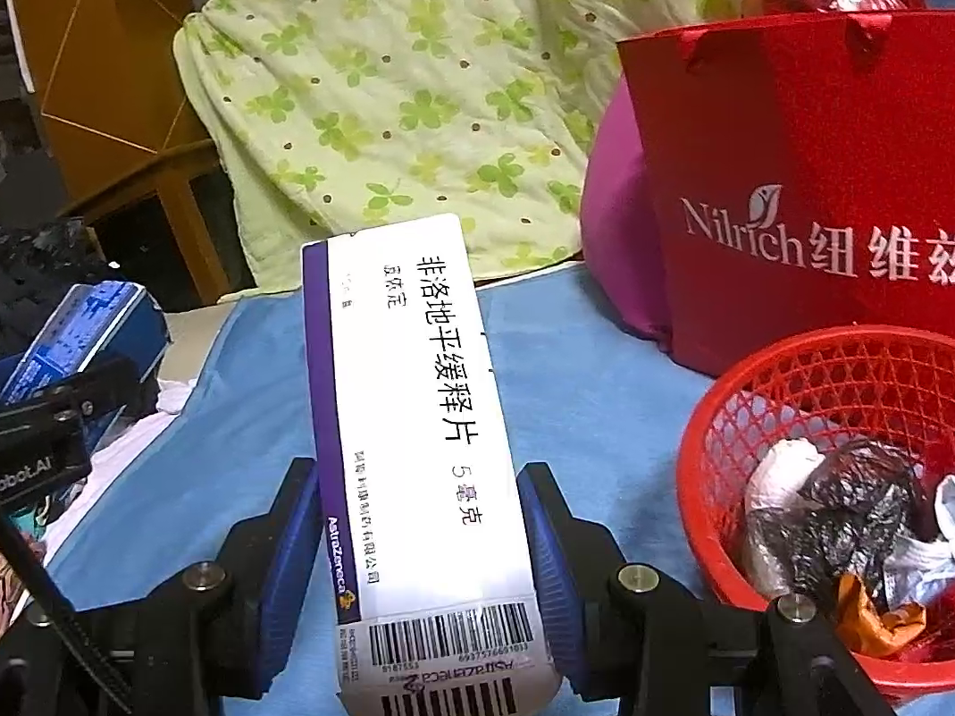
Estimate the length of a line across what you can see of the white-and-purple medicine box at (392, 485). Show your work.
Physical span: about 3.9 cm
Opposite edges: (321, 501), (512, 459)
Apparent span = sqrt((512 - 321)^2 + (501 - 459)^2) = 196 px
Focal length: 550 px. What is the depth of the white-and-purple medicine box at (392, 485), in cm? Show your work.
Depth = focal length * physical span / apparent span = 550 * 3.9 / 196 = 10.9 cm
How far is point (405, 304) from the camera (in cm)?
12.9
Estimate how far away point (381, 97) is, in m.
1.159
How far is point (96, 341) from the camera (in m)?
0.188
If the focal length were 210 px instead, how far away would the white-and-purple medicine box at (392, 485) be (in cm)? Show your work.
Depth = focal length * physical span / apparent span = 210 * 3.9 / 196 = 4.2 cm
